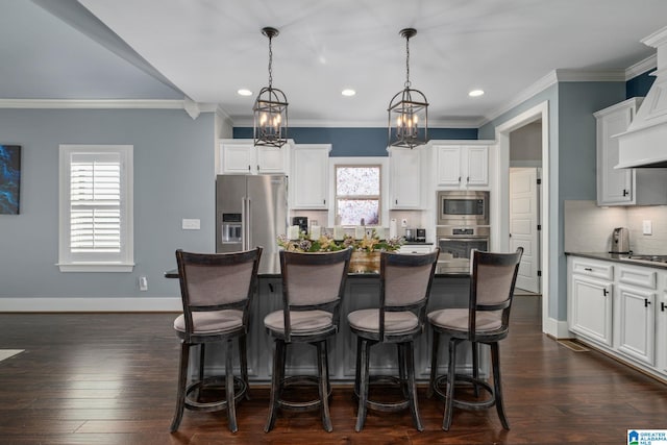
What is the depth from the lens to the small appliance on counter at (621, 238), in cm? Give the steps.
Edge pixels: (619, 227), (619, 254)
True span across the view ≈ 26.8 cm
Span in pixels = 254 - 227 = 27 px
Focal length ≈ 360 px
Distance = focal length × true span / span in pixels = 360 × 26.8 / 27 = 357.3 cm
